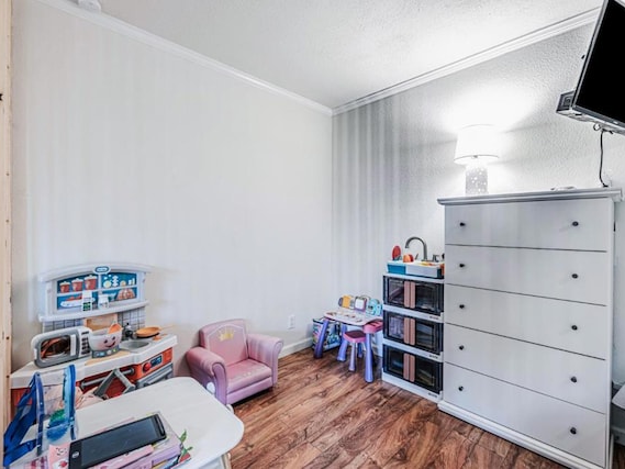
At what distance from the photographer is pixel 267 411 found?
223cm

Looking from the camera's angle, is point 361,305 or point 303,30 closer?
point 303,30

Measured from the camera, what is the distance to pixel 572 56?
79.4 inches

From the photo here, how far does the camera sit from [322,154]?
3.51 meters

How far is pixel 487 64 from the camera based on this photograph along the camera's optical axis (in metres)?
2.41

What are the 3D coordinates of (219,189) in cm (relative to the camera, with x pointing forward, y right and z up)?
(264, -79, 38)

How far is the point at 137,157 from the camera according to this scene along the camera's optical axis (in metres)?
2.21

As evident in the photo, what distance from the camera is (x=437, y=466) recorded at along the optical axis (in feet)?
5.58

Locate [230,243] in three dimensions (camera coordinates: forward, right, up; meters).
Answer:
(2.73, -0.72, -0.08)

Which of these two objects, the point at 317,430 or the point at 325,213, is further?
the point at 325,213

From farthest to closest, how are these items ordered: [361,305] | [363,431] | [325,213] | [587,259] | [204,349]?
1. [325,213]
2. [361,305]
3. [204,349]
4. [363,431]
5. [587,259]

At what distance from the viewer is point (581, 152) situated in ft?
6.57

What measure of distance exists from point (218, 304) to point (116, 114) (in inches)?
62.9

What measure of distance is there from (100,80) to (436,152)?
2.62 m

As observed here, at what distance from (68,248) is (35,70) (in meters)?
1.05

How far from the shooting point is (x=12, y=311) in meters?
1.76

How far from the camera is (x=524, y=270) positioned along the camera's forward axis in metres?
1.84

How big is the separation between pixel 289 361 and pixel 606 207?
270 cm

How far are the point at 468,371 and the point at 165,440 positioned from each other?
6.36 feet

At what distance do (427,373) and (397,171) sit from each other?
1.85 m

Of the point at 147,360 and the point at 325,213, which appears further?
the point at 325,213

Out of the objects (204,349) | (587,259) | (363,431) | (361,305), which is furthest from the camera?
(361,305)

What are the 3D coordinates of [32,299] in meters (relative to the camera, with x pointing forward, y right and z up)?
(1.83, -1.62, -0.38)
